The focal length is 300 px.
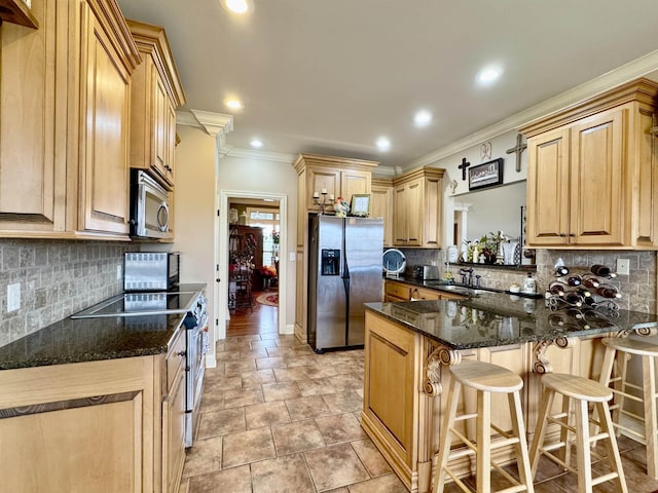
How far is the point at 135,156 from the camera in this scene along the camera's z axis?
1.69 metres

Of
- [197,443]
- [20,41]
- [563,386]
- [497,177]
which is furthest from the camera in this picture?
[497,177]

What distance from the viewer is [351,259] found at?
3.81m

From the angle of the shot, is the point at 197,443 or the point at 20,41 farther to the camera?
the point at 197,443

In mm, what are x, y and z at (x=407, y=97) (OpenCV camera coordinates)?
(719, -1367, 2709)

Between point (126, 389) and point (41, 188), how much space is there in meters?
0.80

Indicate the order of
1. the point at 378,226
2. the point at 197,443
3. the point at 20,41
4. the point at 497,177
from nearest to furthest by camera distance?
the point at 20,41 < the point at 197,443 < the point at 497,177 < the point at 378,226

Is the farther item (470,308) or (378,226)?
(378,226)

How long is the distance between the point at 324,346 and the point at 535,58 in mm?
3422

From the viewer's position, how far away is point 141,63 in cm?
175

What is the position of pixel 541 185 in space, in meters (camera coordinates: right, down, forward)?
(1.76, -0.51, 2.45)

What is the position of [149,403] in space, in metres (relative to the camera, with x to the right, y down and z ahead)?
(-0.72, 0.63, 1.19)

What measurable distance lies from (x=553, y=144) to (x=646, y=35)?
2.44ft

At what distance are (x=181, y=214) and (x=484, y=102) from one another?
3194 mm

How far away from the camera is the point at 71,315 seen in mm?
1677

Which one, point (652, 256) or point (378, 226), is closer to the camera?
point (652, 256)

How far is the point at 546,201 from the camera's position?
7.91 feet

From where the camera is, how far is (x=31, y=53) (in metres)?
1.01

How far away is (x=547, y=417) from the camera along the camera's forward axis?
162 centimetres

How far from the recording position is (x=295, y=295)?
4500 mm

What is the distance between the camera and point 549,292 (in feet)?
8.18

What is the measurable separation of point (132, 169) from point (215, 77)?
1.23 metres

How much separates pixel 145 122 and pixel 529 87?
2.94 meters
